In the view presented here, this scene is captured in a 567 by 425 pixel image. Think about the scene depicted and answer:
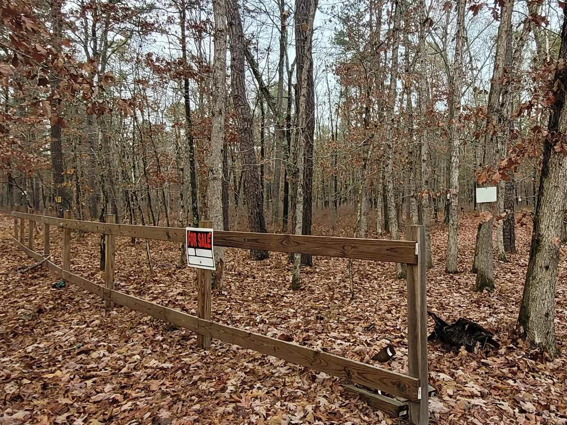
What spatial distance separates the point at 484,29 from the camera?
15.5 m

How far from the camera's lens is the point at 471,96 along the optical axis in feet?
67.5

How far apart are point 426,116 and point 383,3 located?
10.1 ft

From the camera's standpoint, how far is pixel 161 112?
778 inches

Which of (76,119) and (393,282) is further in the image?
(76,119)

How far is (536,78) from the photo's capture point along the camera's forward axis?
456 cm

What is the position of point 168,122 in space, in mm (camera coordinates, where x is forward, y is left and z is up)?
(23390, 5652, 4797)

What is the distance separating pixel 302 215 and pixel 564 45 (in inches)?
231

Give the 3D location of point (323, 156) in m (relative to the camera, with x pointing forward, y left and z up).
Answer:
(25.31, -2.75, 3.46)

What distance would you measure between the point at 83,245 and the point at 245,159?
262 inches

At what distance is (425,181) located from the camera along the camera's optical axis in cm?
906

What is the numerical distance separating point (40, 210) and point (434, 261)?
27298 millimetres

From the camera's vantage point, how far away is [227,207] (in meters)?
16.3

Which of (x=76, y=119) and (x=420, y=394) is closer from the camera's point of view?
(x=420, y=394)

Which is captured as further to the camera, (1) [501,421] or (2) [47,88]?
(2) [47,88]

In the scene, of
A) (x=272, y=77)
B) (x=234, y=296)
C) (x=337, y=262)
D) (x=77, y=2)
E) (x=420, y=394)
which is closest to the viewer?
(x=420, y=394)

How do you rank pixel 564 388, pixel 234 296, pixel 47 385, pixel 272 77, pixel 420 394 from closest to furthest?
pixel 420 394
pixel 564 388
pixel 47 385
pixel 234 296
pixel 272 77

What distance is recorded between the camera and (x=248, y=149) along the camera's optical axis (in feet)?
34.3

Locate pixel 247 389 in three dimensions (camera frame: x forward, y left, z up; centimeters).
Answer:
(420, 27, -167)

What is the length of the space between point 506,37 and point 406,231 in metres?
6.32

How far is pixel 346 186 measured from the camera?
28528 mm

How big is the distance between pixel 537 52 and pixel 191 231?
11.3 m

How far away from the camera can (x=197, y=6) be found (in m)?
13.5
